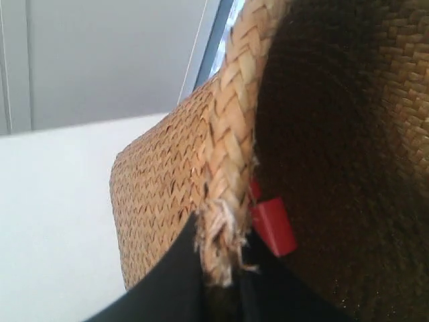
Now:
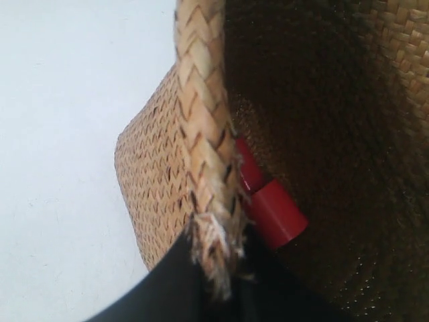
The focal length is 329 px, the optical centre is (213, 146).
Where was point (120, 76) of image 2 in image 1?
[104, 199]
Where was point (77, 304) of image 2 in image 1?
out of view
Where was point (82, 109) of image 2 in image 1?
[63, 240]
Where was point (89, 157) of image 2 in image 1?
[68, 296]
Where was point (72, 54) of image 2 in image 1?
[56, 181]
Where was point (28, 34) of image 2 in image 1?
[14, 166]
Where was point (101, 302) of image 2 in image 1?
out of view
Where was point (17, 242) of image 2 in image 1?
out of view
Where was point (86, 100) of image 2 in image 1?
[68, 229]
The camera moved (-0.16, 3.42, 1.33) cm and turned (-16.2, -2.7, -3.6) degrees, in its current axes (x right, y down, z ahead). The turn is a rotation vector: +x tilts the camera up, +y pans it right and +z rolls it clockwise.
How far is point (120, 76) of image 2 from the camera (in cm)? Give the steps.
Same point in image 1: (104, 199)
Lens distortion: small
Without the rotation = (104, 199) rotated by (16.2, 2.7, 3.6) degrees = (121, 99)
Disparity in y = 99 - 76 = 23 px
Pixels from centre = 99 - 146 = -47 px
Depth = (focal length * move down - pixels from centre * move ahead) / disparity = (329 * 3.42 - (-47) * 1.33) / 23 = (1125.18 - (-62.51)) / 23 = 1187.69 / 23 = 51.6 cm
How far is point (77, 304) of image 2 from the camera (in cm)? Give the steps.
Same point in image 1: out of view, so can't triangulate
Estimated depth: about 33.2 cm
